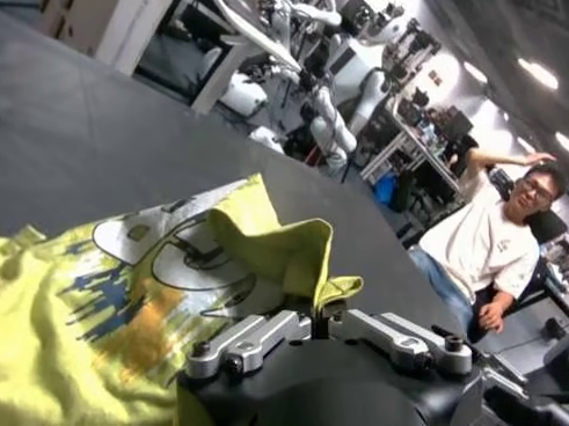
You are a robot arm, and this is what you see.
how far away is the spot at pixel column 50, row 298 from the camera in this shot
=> Around 25.5 cm.
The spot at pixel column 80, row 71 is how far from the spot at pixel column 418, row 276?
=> Around 71.1 cm.
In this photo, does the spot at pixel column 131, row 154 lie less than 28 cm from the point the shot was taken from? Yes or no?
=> No.
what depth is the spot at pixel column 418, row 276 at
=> Around 81.6 cm.
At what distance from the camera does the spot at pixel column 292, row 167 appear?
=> Around 72.5 cm.
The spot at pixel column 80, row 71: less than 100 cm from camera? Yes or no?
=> Yes.
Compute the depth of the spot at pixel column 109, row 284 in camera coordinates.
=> Around 28.9 cm.
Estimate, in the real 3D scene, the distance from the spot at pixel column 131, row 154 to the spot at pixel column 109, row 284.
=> Around 18.7 cm.
